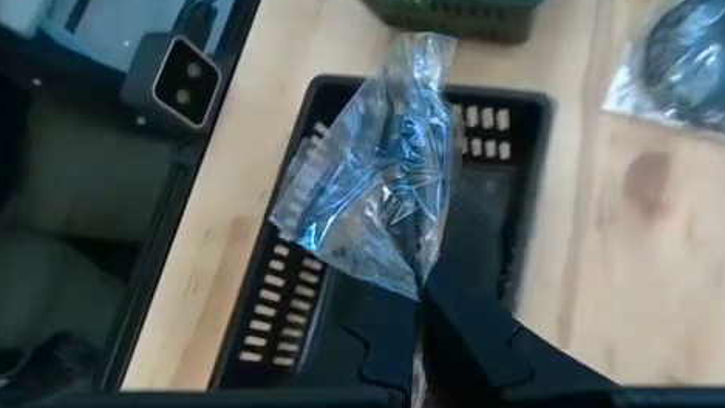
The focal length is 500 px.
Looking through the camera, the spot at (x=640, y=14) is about 25 cm away.
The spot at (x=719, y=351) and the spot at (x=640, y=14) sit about 17 cm from each other.
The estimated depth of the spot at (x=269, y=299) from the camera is 23 cm.
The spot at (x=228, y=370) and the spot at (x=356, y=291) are 7 cm apart.
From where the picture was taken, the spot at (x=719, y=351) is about 20 cm away.
